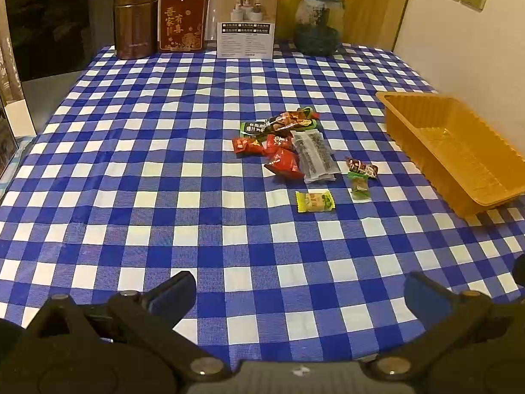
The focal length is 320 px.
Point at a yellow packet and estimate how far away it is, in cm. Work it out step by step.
Location: (308, 201)
Opposite edges: (297, 202), (333, 200)
Size in pixels = √((333 − 297)² + (202 − 200)²) = 36 px
True size ≈ 4.6 cm
Depth = focal length × true size ÷ size in pixels = 320 × 4.6 ÷ 36 = 40.9 cm
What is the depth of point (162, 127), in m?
0.464
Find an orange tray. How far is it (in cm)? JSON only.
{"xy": [469, 164], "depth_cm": 51.8}
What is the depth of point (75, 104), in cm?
47.4
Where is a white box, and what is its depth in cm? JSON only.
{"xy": [248, 2], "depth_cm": 59.8}
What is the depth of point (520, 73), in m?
0.479
